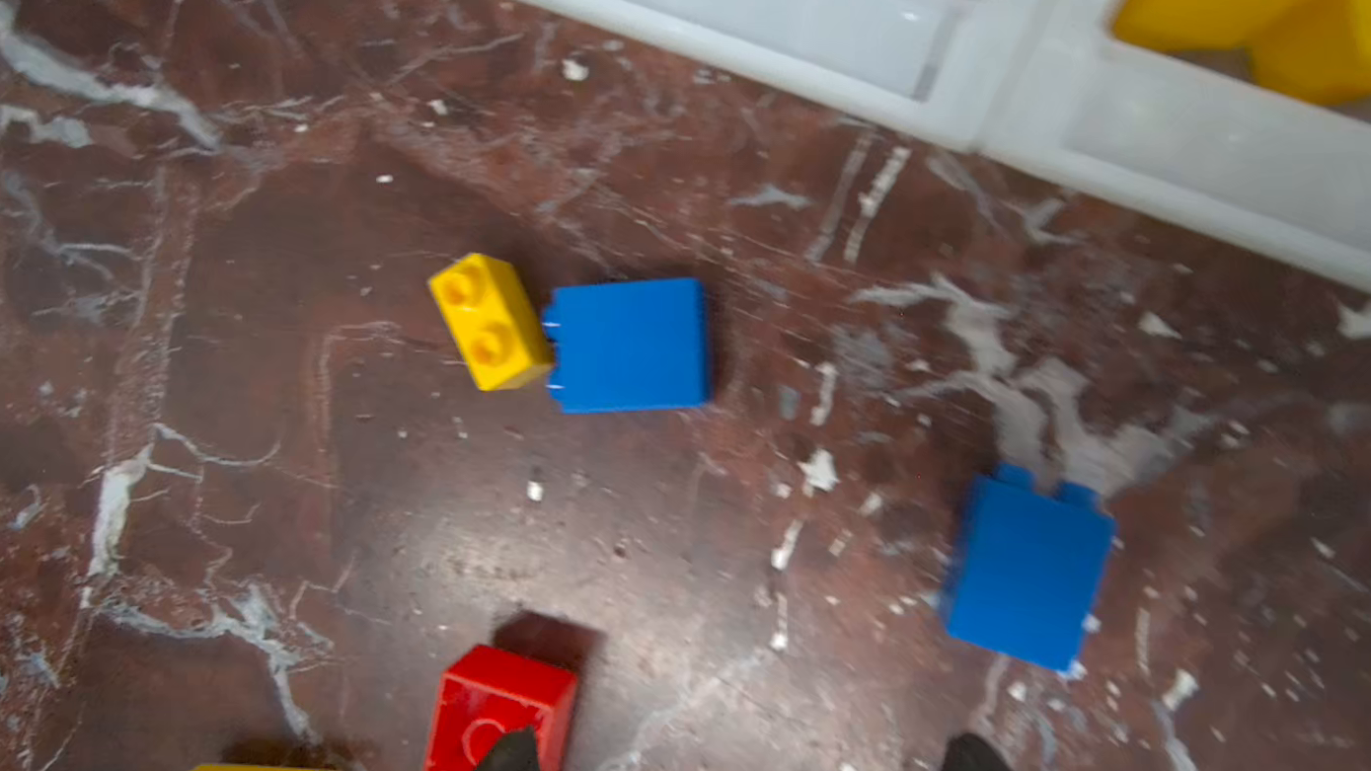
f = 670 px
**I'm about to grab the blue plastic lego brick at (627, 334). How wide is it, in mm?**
Maybe 40 mm.

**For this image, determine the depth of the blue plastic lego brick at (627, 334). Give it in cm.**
17.5 cm.

